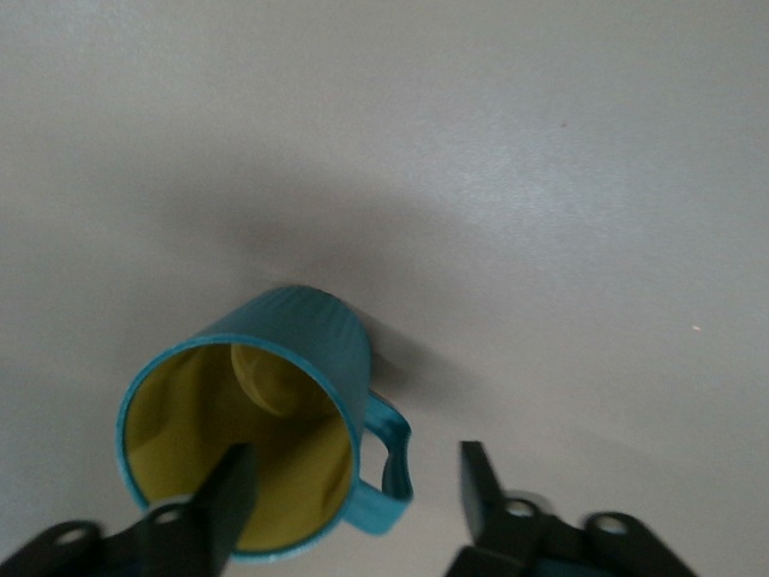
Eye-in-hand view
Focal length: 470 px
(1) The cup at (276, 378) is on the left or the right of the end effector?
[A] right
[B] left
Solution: B
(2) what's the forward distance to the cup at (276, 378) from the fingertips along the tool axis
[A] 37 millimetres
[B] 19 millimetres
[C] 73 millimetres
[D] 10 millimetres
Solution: C
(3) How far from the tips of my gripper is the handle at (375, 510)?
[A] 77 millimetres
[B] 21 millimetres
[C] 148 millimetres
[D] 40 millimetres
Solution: B
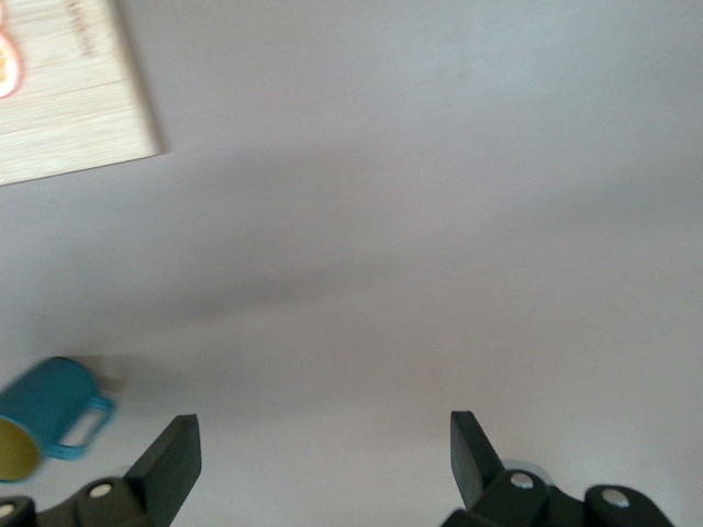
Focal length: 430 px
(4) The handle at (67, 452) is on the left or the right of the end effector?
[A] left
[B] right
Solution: A
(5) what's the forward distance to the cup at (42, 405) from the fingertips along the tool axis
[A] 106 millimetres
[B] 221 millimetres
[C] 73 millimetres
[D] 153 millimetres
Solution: B
